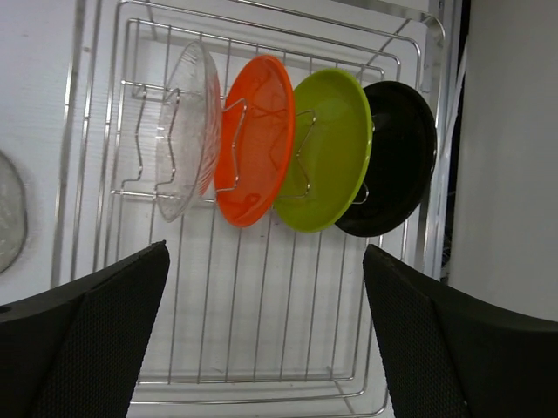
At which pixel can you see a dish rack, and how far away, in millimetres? (261,296), 392 mm
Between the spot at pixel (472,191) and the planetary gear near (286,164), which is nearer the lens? planetary gear not visible
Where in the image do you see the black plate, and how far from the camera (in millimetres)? (394,161), 302 mm
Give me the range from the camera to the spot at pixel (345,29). about 402 mm
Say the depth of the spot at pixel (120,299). about 103 mm
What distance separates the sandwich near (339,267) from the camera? not in this picture
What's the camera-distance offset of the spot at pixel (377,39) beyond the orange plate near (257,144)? about 119 mm
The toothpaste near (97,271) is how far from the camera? no toothpaste in this image
